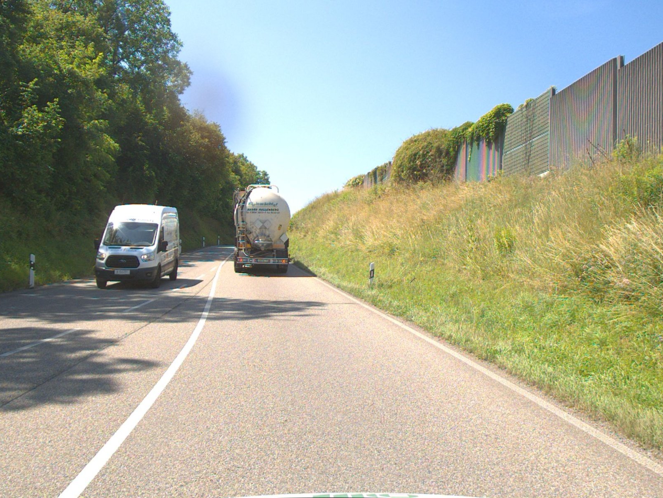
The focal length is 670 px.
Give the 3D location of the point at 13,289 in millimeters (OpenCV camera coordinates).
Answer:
(-9922, 1194, 20840)

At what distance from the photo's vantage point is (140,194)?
161ft

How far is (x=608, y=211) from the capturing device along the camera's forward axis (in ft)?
47.4

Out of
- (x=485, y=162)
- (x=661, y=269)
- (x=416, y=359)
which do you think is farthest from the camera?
(x=485, y=162)

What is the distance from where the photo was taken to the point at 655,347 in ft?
27.2

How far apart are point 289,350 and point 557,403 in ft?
13.9

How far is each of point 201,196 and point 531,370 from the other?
226 feet

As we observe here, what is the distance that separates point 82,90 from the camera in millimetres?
31176

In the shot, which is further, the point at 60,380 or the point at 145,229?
the point at 145,229

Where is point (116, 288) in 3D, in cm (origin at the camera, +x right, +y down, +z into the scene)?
(-717, 124, 2226)

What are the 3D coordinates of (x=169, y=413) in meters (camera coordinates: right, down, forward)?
(-1.50, 1.44, 6.18)

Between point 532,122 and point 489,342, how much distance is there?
69.1ft

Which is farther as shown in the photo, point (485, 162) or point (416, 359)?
point (485, 162)

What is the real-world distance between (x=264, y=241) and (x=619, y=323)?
20.2 meters

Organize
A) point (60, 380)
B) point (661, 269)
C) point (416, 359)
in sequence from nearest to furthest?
1. point (60, 380)
2. point (416, 359)
3. point (661, 269)

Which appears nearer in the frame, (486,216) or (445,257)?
(486,216)

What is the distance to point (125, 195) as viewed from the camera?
158 ft

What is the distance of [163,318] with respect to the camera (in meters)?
14.1

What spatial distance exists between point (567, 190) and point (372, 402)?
12785 mm

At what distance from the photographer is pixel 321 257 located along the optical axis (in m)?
37.2

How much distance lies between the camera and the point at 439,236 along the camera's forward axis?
2297cm

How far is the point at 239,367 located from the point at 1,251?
17.5m

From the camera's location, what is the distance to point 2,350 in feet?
32.9
